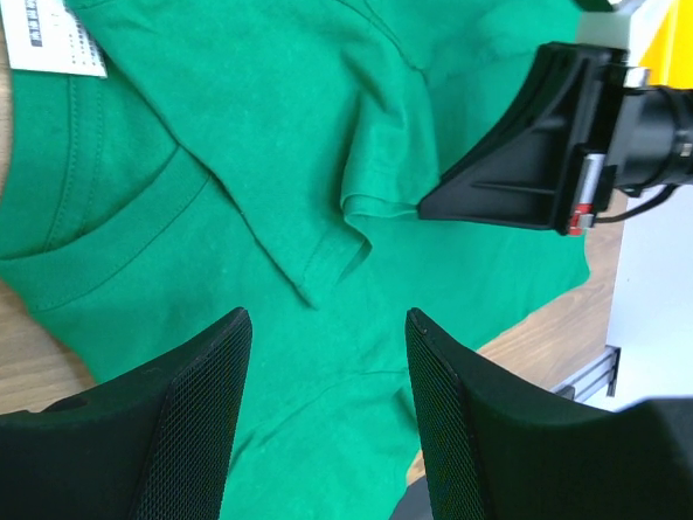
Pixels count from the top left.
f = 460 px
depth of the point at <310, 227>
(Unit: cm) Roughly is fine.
25
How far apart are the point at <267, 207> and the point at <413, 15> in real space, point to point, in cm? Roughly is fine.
16
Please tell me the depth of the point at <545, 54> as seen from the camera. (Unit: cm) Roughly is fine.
26
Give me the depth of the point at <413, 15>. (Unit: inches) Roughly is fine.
11
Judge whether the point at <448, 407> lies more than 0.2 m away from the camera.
no
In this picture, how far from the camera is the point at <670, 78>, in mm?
548
